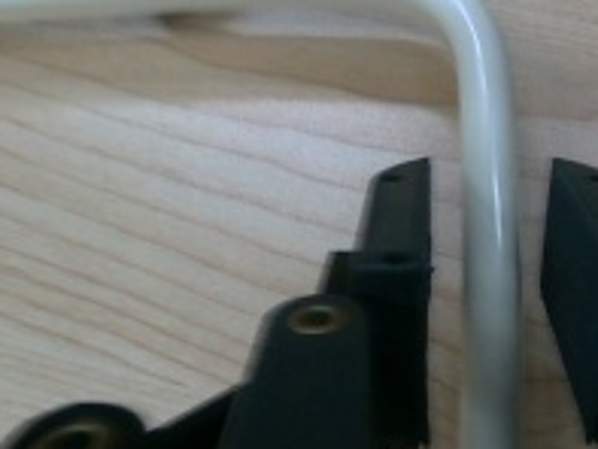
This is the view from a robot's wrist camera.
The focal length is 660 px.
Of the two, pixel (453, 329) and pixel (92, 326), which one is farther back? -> pixel (92, 326)
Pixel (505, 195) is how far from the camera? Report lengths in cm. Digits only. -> 9.9
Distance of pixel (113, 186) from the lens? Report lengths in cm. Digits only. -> 15.3
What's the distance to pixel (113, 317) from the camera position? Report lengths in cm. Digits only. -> 14.3
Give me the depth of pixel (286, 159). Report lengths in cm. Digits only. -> 14.3
